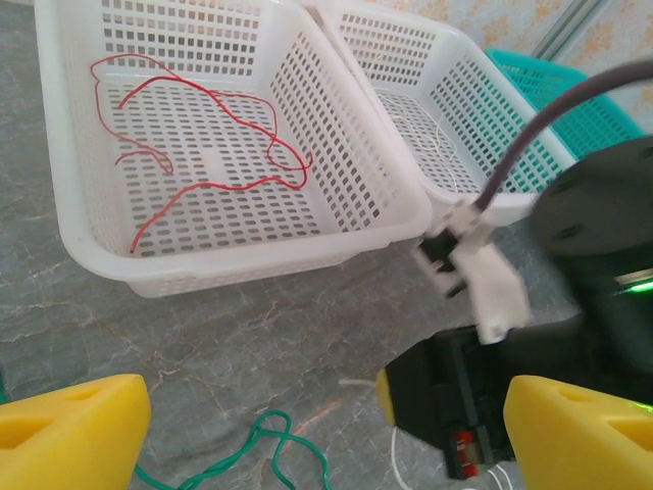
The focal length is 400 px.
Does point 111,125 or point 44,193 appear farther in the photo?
point 111,125

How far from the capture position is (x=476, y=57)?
1.912 feet

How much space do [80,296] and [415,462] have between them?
11.30 inches

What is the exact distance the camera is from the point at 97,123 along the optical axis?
383 mm

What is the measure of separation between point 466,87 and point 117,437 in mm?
637

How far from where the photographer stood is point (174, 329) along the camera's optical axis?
0.307 m

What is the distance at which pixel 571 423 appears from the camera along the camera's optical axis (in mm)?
71

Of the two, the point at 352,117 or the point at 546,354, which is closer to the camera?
the point at 546,354

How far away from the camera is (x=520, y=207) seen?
392 millimetres

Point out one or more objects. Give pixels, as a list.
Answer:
- red cable [241,188]

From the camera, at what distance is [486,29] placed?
695 millimetres

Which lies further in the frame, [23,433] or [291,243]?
[291,243]

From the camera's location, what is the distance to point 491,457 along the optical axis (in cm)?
17.7

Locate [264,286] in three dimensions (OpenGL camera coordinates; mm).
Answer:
(-50, -36, -357)

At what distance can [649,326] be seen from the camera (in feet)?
0.389

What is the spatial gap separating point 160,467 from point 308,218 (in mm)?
249

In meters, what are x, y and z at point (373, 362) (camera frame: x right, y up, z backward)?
(0.046, -0.102, -0.351)

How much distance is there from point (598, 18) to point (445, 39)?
0.320 m
